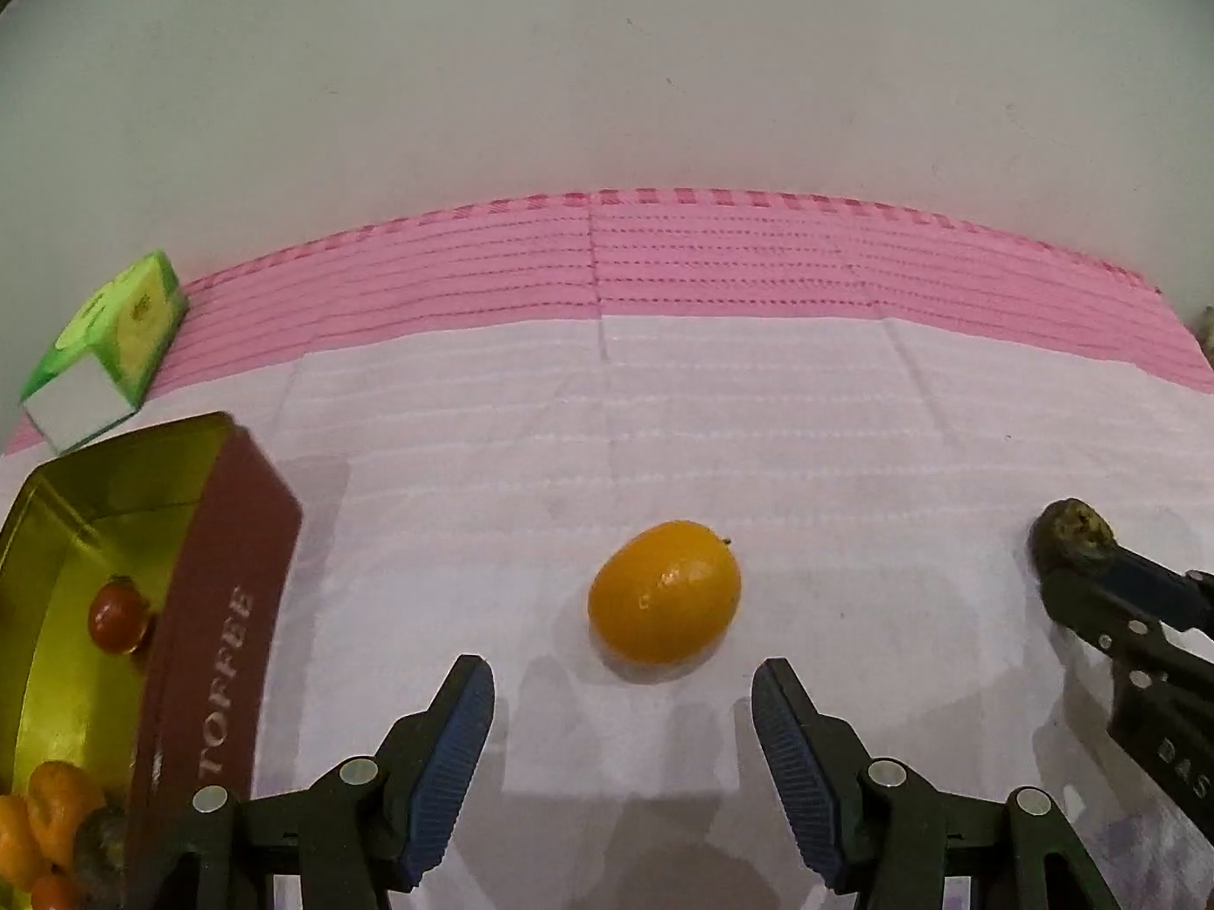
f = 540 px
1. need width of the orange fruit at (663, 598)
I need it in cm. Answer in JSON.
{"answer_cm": 4.0}
